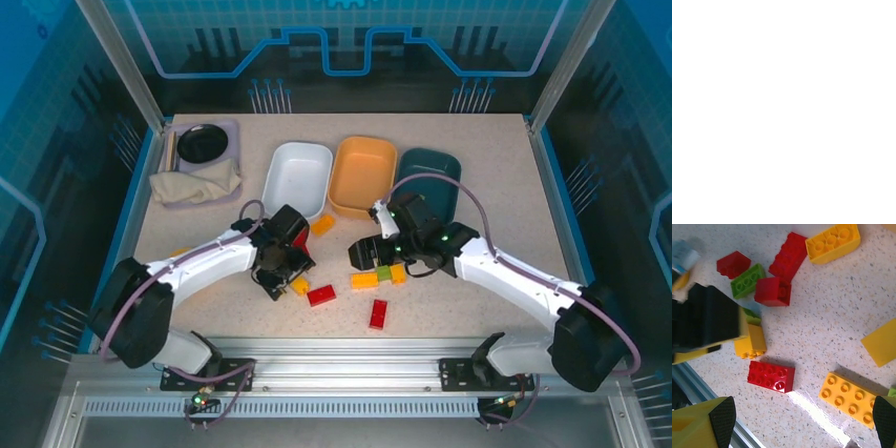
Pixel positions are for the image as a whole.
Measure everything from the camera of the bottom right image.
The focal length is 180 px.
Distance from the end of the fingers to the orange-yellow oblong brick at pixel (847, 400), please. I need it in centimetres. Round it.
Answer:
11 centimeters
